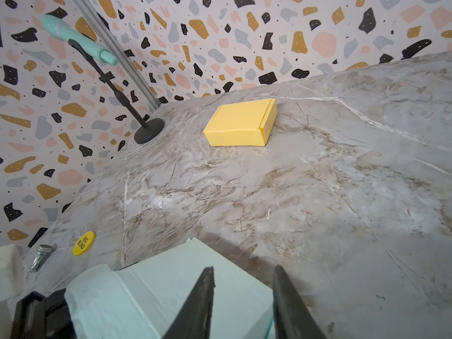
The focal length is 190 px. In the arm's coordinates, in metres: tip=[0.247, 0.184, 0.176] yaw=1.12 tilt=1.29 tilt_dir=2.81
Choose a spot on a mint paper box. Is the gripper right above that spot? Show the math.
Mint paper box: at (152, 293)
Spot straight below the gripper: (299, 328)
Error right in the image ≈ -0.118 m
Error up in the image ≈ 0.019 m
Image right, in the arm's axes = (cos(yaw), sin(yaw)) = (cos(1.12), sin(1.12)) = (0.436, 0.900)
Image up, in the arm's axes = (-sin(yaw), cos(yaw)) = (-0.900, 0.436)
Move = error right · image right + error up · image up = -0.118 · (0.436, 0.900) + 0.019 · (-0.900, 0.436) = (-0.069, -0.098) m
Target = tip + move = (0.247, 0.184) + (-0.069, -0.098) = (0.178, 0.086) m
Distance to move = √((-0.069)² + (-0.098)²) = 0.120 m
Lined up (within 0.02 m)? 0.120 ≥ 0.02, so no
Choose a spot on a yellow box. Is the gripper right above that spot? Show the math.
Yellow box: at (240, 123)
Spot straight below the gripper: (299, 328)
Error right in the image ≈ -0.046 m
Error up in the image ≈ 0.328 m
Image right, in the arm's axes = (cos(yaw), sin(yaw)) = (cos(1.12), sin(1.12)) = (0.436, 0.900)
Image up, in the arm's axes = (-sin(yaw), cos(yaw)) = (-0.900, 0.436)
Move = error right · image right + error up · image up = -0.046 · (0.436, 0.900) + 0.328 · (-0.900, 0.436) = (-0.315, 0.102) m
Target = tip + move = (0.247, 0.184) + (-0.315, 0.102) = (-0.068, 0.286) m
Distance to move = √((-0.315)² + 0.102²) = 0.331 m
Lined up (within 0.02 m)? 0.331 ≥ 0.02, so no
